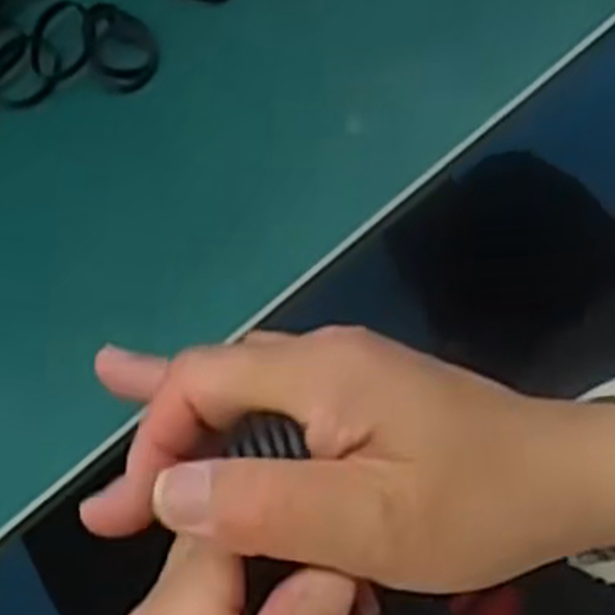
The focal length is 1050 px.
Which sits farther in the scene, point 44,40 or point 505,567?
point 44,40

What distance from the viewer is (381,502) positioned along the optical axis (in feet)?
0.792

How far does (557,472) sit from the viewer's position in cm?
25.4

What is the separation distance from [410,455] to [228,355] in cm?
5.3

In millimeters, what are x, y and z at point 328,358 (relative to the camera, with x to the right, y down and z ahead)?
(5, 13, 258)

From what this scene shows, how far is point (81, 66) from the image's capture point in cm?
37.5

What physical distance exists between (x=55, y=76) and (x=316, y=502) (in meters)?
0.208

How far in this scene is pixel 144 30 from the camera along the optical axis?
374mm

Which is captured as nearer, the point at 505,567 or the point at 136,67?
the point at 505,567

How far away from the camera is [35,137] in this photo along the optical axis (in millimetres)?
377

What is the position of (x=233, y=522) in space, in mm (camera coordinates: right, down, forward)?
(-17, 50, 240)

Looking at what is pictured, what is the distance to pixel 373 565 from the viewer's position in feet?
0.792

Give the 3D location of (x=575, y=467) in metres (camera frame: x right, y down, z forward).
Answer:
(0.066, 0.039, 0.258)

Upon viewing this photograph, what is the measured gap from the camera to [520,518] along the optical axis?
0.816 feet

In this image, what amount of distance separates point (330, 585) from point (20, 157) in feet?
0.679

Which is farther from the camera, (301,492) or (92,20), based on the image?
(92,20)

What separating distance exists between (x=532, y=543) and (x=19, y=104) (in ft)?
0.782

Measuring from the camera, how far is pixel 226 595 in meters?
0.254

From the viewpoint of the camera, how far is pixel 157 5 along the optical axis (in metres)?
0.375
